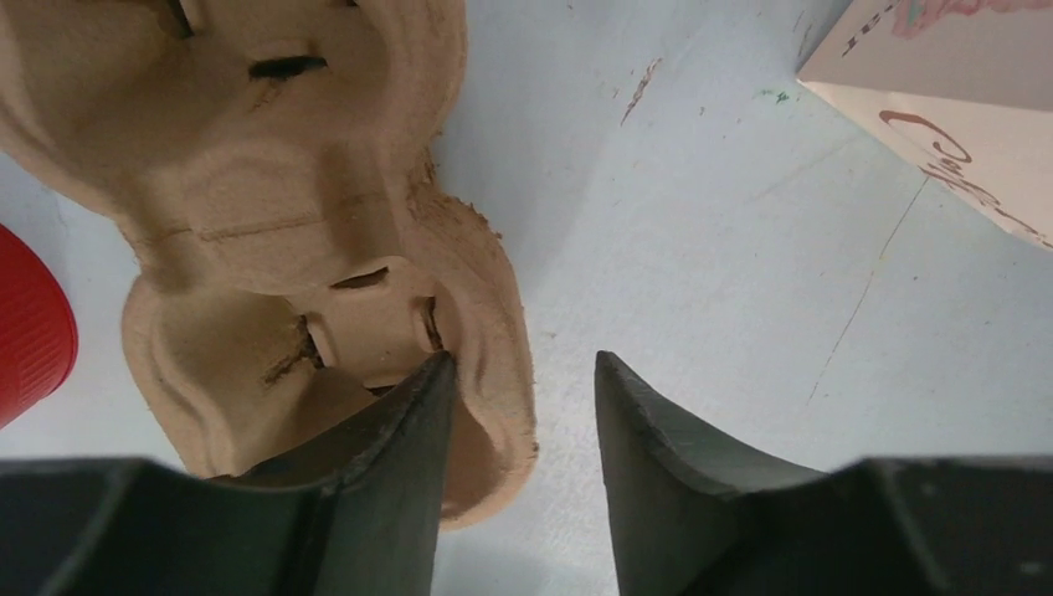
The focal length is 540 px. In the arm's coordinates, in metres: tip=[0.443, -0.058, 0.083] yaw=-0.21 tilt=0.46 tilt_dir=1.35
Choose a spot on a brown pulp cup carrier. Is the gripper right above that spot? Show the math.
Brown pulp cup carrier: pixel (229, 121)
Where the gripper would land: (523, 363)
Gap right in the image ~ -0.067 m
Gap up in the image ~ 0.065 m
Image right, in the arm's axes = (cos(yaw), sin(yaw)) = (cos(-0.21), sin(-0.21)) = (0.978, -0.208)
Image up, in the arm's axes = (-sin(yaw), cos(yaw)) = (0.208, 0.978)
Move = gap right * image right + gap up * image up = -0.067 * (0.978, -0.208) + 0.065 * (0.208, 0.978) = (-0.052, 0.078) m
Goal = tip + move = (0.443, -0.058) + (-0.052, 0.078) = (0.391, 0.020) m
Length of the move = sqrt((-0.052)**2 + 0.078**2) = 0.094 m
Lined up (within 0.02 m)? 0.094 >= 0.02, so no
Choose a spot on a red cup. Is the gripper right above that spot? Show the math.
Red cup: pixel (37, 328)
Where the gripper would land: (523, 363)
Gap right in the image ~ -0.193 m
Gap up in the image ~ -0.017 m, after correcting for the viewing angle (in raw pixels, the point is above the landing spot)
Image right, in the arm's axes = (cos(yaw), sin(yaw)) = (cos(-0.21), sin(-0.21)) = (0.978, -0.208)
Image up, in the arm's axes = (-sin(yaw), cos(yaw)) = (0.208, 0.978)
Move = gap right * image right + gap up * image up = -0.193 * (0.978, -0.208) + (-0.017) * (0.208, 0.978) = (-0.192, 0.024) m
Goal = tip + move = (0.443, -0.058) + (-0.192, 0.024) = (0.251, -0.034) m
Length of the move = sqrt((-0.192)**2 + 0.024**2) = 0.193 m
Lined up (within 0.02 m)? 0.193 >= 0.02, so no
